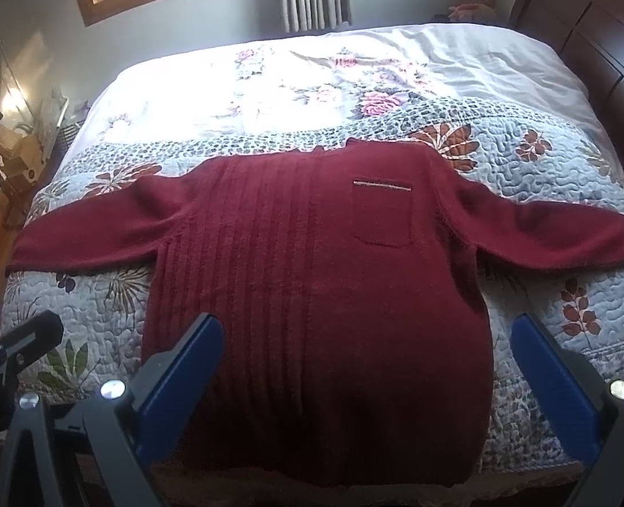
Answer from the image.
**What's the distance from my viewpoint to the spot at x=408, y=268? Roughly is fine.**
448mm

**How far is the spot at x=480, y=446 to the spot at x=408, y=268? Roughly is fine.**
278mm

**the spot at x=480, y=446 further from lens than the spot at x=583, y=70**
no

**Depth check: which is nearer the camera, the spot at x=154, y=249 or the spot at x=335, y=467?**
the spot at x=335, y=467

**dist the spot at x=154, y=249 to the spot at x=386, y=492? Roughly is fine.**
565mm

**closer to camera: the spot at x=234, y=142 or the spot at x=386, y=492?**
the spot at x=386, y=492

**How far is the spot at x=335, y=467 away from the spot at x=583, y=70? Roughly is fine.**
1400mm

